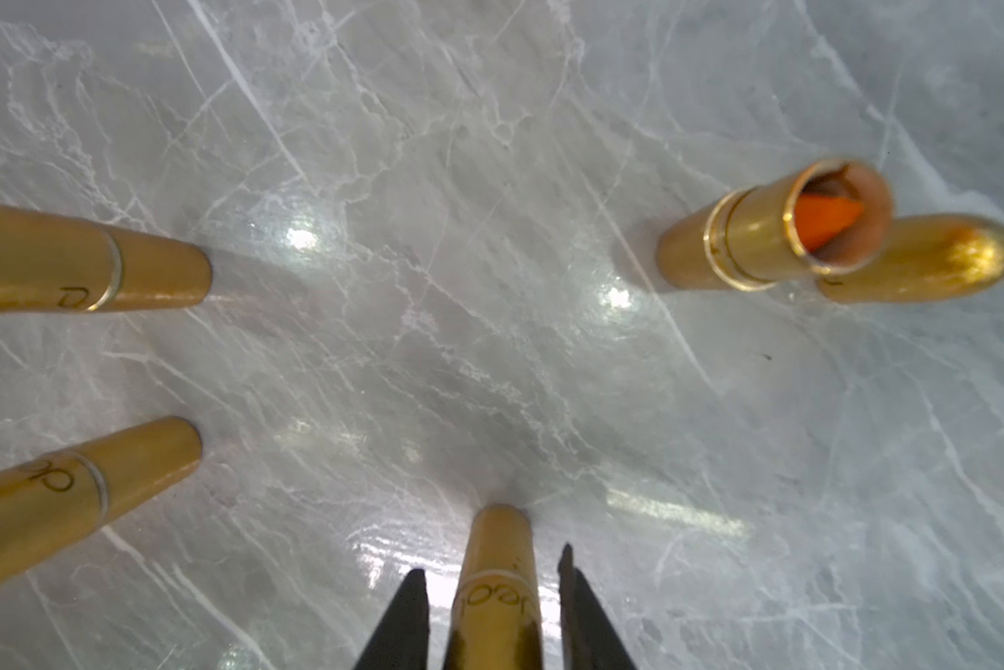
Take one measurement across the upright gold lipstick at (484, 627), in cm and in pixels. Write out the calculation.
True size ≈ 1.7 cm
Endpoints: (450, 627), (541, 627)
Size in the image = 541 - 450 = 91 px
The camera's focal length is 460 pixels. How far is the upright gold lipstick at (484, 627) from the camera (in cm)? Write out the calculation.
Distance from the camera = focal length × true size / size in the image = 460 × 1.7 / 91 = 8.6 cm
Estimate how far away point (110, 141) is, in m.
0.133
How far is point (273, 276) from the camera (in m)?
0.133
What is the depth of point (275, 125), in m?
0.130
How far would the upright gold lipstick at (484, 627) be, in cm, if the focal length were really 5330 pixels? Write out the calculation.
Distance from the camera = focal length × true size / size in the image = 5330 × 1.7 / 91 = 99.6 cm
